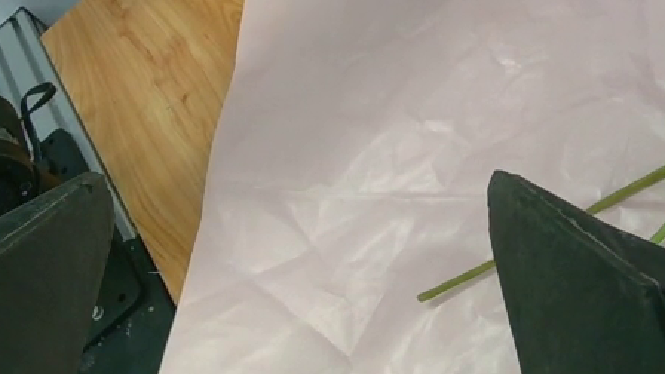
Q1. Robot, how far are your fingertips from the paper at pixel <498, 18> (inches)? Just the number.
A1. 12.6

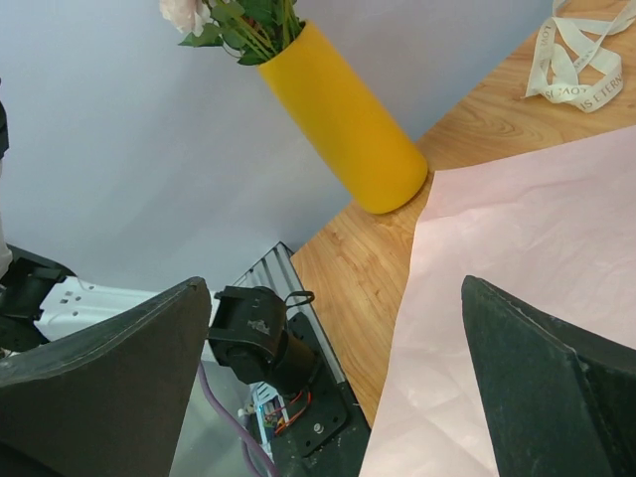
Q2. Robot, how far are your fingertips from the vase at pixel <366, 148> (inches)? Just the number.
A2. 17.4

